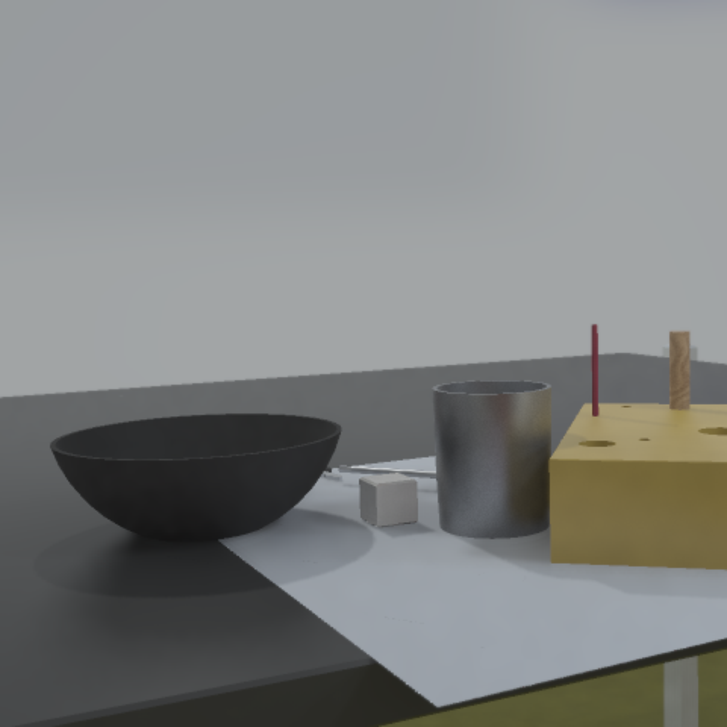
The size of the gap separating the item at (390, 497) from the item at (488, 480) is 0.013 m.
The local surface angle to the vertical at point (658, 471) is 0 degrees.
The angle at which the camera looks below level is 5 degrees.
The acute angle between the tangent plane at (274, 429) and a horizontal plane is 69 degrees.
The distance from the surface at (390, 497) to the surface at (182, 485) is 0.130 m.
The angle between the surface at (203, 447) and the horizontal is 60 degrees.
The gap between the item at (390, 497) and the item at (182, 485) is 0.021 m.
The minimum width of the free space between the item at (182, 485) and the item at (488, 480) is 0.058 m.
